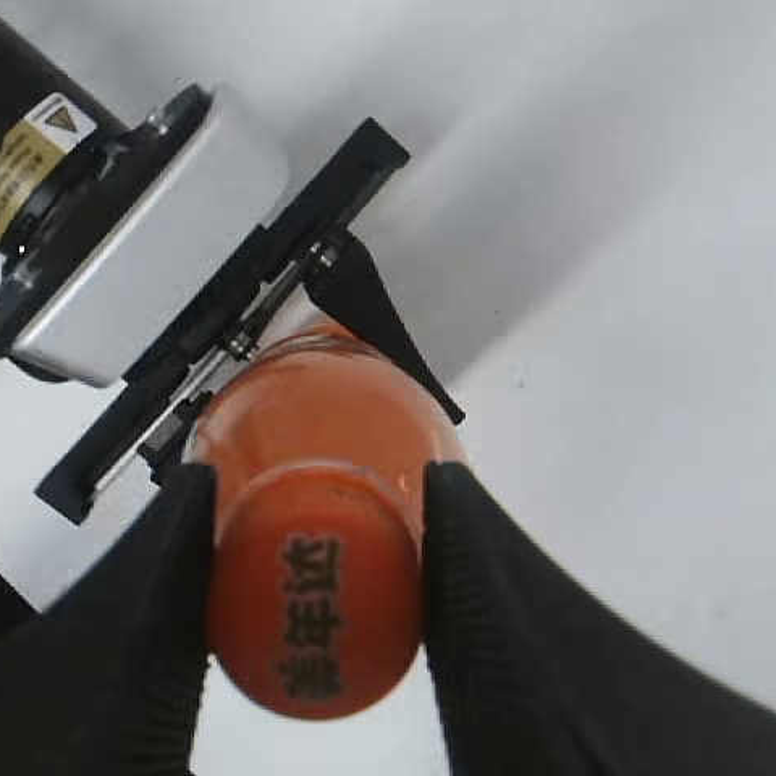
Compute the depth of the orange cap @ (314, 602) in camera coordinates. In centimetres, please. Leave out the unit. 10.4
